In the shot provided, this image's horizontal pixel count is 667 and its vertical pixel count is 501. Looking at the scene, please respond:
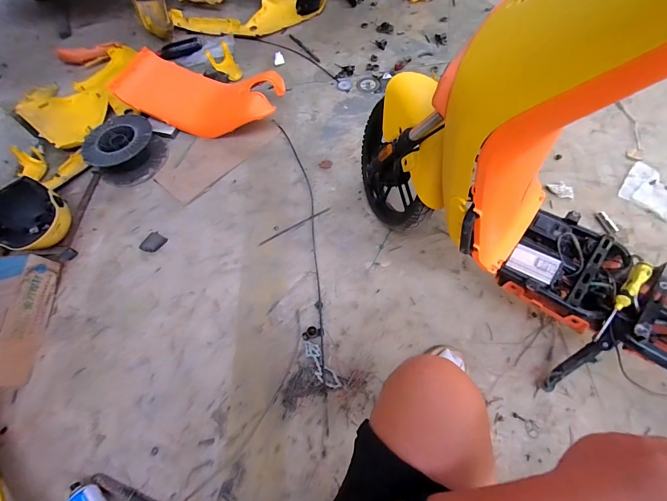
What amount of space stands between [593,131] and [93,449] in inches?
78.22

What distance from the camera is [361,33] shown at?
1.673 metres

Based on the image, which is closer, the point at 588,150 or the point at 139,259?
the point at 139,259

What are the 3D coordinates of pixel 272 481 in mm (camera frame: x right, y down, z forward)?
(-147, 561, 747)

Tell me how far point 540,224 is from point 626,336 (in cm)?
30.2

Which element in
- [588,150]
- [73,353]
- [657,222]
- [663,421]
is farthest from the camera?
[588,150]

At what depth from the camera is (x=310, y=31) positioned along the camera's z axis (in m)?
1.725

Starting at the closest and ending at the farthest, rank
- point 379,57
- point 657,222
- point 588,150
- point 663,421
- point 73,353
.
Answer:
point 663,421, point 73,353, point 657,222, point 588,150, point 379,57

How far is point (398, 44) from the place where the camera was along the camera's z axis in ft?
5.277

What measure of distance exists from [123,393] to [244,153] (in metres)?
0.915

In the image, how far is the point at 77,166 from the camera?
1.303 metres

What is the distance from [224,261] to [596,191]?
1.329m

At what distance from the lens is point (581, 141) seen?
122.1 centimetres

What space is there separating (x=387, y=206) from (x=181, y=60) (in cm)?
140.1

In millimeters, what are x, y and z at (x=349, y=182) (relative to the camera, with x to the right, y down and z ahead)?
(60, -256, 1166)

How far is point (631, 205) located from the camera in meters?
1.072

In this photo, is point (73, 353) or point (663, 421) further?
point (73, 353)

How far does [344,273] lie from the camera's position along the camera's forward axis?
99.2 centimetres

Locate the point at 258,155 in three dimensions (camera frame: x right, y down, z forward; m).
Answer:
(-0.308, -0.387, 1.258)

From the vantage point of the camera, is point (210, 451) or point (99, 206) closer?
point (210, 451)

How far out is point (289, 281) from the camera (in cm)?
97.6

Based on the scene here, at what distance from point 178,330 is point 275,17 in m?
1.790

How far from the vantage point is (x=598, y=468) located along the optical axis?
0.240 meters
